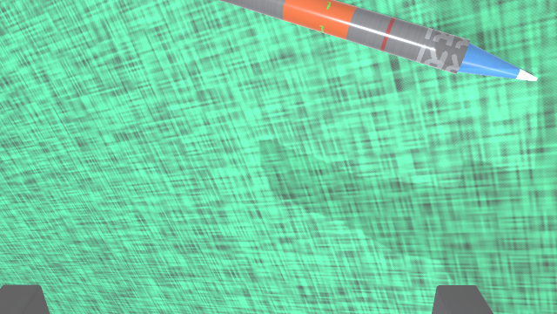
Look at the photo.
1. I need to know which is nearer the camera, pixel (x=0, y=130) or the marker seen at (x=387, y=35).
The marker seen at (x=387, y=35).
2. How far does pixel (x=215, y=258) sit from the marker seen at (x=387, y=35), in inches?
6.6 in.
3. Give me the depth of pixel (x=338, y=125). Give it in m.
0.187 m.
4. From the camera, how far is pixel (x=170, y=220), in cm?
26.1 cm.
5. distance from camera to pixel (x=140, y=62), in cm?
21.0 cm.
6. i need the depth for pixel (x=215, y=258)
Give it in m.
0.263 m.
